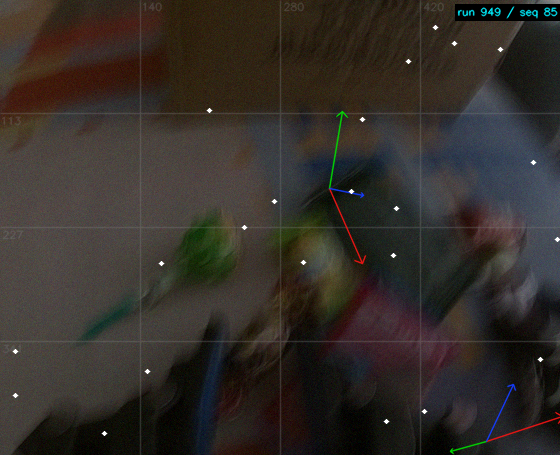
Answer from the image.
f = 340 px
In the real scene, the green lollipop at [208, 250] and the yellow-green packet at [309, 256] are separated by 0.04 metres, point to point.
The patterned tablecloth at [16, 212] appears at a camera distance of 0.14 metres.
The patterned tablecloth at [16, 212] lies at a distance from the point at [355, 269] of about 0.18 metres.
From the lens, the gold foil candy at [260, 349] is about 0.11 metres away.
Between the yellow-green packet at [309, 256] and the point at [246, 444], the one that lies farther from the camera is the yellow-green packet at [309, 256].
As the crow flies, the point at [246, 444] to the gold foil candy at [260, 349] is 0.04 metres.
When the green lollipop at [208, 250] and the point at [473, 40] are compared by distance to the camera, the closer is the green lollipop at [208, 250].
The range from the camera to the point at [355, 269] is 0.16 metres.
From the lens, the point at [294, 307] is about 0.13 metres away.
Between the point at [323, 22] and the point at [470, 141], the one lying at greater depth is the point at [470, 141].
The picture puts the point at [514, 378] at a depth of 0.14 metres.
